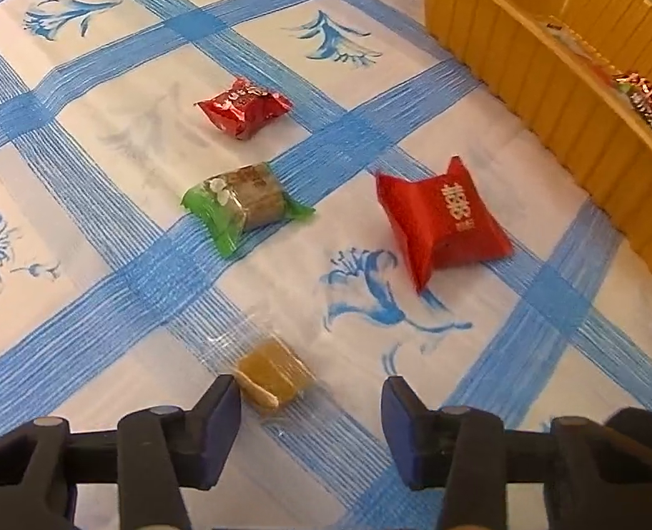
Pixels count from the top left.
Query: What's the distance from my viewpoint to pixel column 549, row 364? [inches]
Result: Pixel column 549, row 364 sits 7.7 in from the camera.
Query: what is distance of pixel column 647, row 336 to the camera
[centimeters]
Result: From the lens, pixel column 647, row 336 is about 21.5 cm away.
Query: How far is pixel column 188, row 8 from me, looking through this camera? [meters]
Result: From the viewpoint of this photo, pixel column 188, row 8 is 0.278 m away.
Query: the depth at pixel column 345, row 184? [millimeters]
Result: In camera coordinates, pixel column 345, row 184 has a depth of 226 mm.
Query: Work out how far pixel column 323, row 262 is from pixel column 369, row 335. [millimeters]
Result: From pixel column 323, row 262 to pixel column 369, row 335 it is 33 mm.
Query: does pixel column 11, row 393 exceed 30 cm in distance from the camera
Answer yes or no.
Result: No
